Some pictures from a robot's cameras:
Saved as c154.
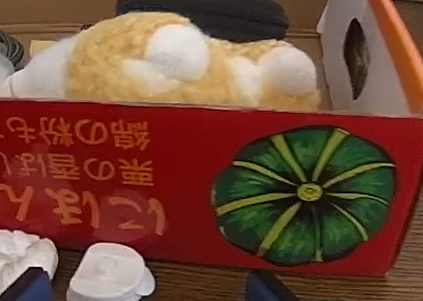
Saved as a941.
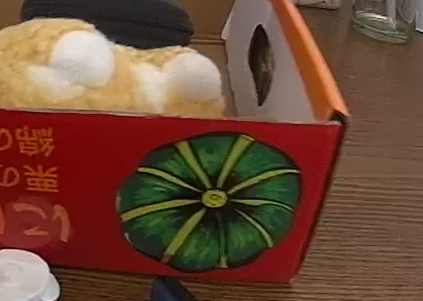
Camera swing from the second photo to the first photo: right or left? Left.
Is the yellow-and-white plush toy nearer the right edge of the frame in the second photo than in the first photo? No.
